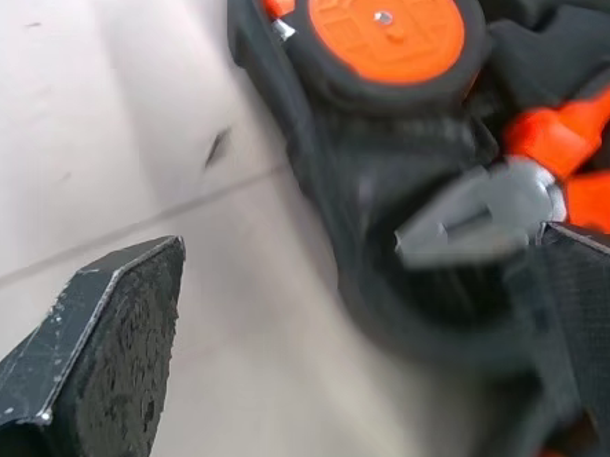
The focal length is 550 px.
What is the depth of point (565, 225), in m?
0.10
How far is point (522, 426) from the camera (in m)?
0.12
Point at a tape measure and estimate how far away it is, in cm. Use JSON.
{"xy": [380, 26], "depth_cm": 14.3}
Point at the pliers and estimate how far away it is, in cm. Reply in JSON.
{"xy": [488, 215], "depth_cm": 12.6}
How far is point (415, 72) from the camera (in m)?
0.14
